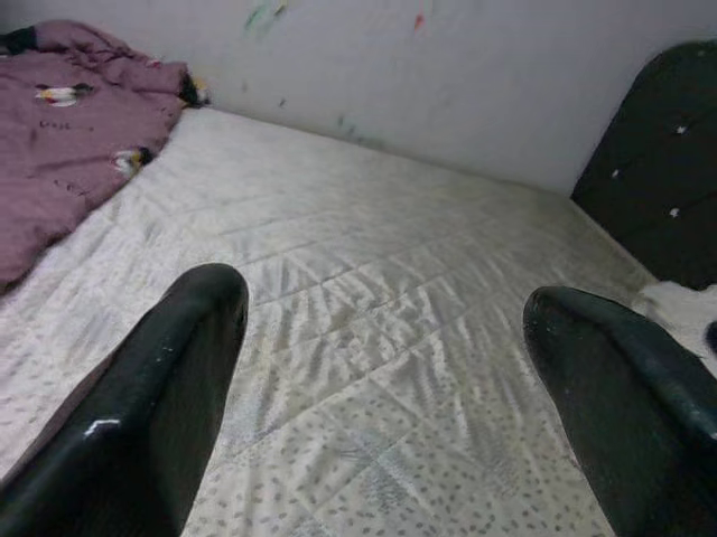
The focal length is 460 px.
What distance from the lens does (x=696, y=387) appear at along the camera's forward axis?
61mm

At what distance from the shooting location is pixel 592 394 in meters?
0.078

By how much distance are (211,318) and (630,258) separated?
1.395 meters

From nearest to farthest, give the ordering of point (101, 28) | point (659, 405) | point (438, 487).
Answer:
1. point (659, 405)
2. point (438, 487)
3. point (101, 28)

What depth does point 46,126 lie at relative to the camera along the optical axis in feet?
2.901

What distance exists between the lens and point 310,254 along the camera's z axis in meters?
0.823

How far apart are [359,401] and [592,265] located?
0.836 meters

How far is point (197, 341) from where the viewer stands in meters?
0.074

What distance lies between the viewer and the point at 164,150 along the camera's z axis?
1.011 metres

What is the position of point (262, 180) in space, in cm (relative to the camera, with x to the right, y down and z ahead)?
(-21.9, -19.6, 101.7)

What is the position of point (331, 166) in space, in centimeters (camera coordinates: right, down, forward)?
(-7.8, -27.0, 120.1)

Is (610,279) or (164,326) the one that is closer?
(164,326)

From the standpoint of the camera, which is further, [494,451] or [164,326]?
[494,451]

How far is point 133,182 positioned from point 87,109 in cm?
27.4

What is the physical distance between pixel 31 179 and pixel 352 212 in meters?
0.583

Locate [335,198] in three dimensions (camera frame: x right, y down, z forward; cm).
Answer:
(-5.8, -16.0, 104.3)

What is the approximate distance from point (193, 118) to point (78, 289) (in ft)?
2.449

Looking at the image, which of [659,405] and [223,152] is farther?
[223,152]

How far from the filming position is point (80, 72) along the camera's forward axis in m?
1.105

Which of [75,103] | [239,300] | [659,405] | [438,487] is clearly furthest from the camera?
[75,103]

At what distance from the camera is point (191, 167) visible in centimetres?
98.0

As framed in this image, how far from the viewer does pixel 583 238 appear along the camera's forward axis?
50.42 inches

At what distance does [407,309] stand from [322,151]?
0.672m
